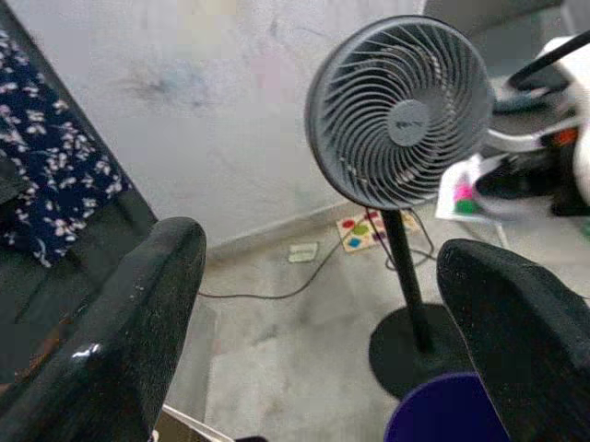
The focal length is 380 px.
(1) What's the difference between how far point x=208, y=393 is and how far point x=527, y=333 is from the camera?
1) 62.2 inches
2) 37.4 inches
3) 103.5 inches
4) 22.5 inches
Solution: 2)
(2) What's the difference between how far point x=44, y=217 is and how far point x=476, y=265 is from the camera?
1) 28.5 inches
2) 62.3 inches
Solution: 1)
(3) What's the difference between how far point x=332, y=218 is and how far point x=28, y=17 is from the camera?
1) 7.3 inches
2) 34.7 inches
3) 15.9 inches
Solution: 3)
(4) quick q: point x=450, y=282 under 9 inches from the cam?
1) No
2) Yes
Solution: 2)
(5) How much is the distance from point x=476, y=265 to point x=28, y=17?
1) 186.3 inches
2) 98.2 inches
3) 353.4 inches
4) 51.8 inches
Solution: 4)
